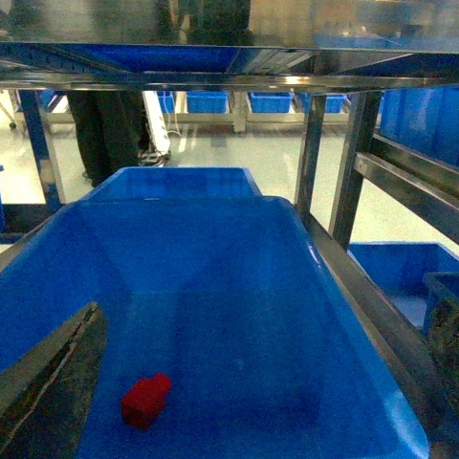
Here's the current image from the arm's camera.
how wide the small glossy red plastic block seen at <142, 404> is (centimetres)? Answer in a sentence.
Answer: The small glossy red plastic block seen at <142, 404> measures 4.2 cm across.
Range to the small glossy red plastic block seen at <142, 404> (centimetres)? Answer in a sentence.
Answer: Along the camera's viewing axis, the small glossy red plastic block seen at <142, 404> is 39.3 cm out.
